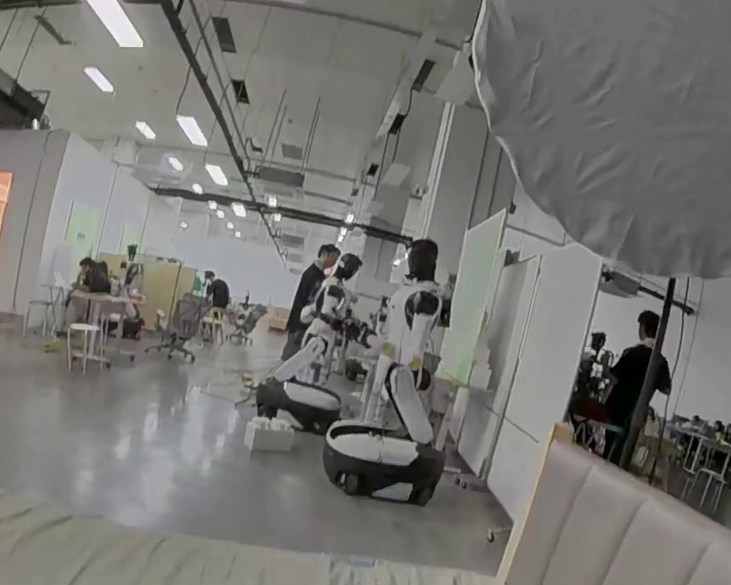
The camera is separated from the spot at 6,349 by 4612 millimetres.
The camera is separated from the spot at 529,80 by 980 millimetres.
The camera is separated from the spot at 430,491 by 2702 millimetres.
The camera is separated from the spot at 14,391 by 3253 millimetres.
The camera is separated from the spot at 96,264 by 5743 millimetres.
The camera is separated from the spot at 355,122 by 7731 millimetres.
